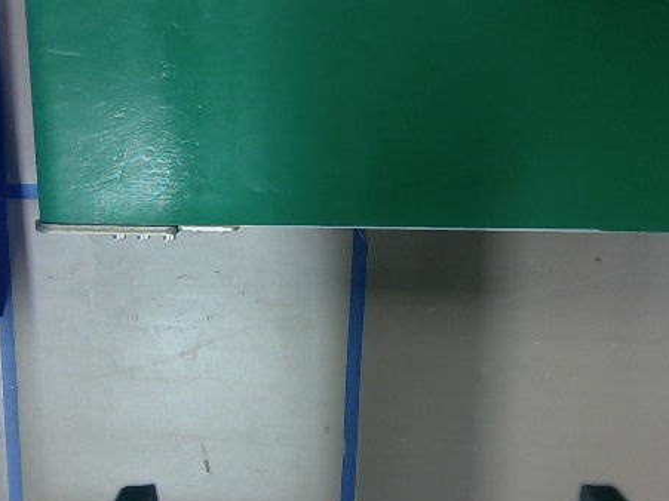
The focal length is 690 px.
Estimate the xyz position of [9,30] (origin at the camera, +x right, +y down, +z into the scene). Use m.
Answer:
(-0.203, -0.138, 0.427)

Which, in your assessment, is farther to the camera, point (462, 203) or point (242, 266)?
point (242, 266)

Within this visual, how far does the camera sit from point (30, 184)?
1.464 ft

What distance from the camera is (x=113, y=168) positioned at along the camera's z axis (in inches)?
14.88

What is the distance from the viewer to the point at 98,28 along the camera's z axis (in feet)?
1.19

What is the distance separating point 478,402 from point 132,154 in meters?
0.28

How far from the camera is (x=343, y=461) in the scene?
0.49 m

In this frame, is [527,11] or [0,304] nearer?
[527,11]

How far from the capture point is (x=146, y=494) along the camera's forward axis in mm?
138

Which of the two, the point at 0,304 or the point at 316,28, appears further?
the point at 0,304

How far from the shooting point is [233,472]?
0.49 metres

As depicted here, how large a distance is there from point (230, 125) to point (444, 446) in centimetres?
27.3

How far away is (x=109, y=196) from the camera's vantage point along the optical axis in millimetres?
380

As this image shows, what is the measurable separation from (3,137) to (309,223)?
0.703 feet

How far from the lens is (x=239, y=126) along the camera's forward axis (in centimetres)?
37.5

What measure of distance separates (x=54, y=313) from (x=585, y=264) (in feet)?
1.18

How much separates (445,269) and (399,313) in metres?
0.04

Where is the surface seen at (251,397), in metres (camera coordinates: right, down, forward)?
(-0.058, 0.103, 0.479)

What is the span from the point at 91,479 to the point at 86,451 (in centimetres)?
2.2

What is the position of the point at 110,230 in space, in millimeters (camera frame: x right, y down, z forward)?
(-126, -11, 384)

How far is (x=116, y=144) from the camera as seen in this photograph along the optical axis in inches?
14.78
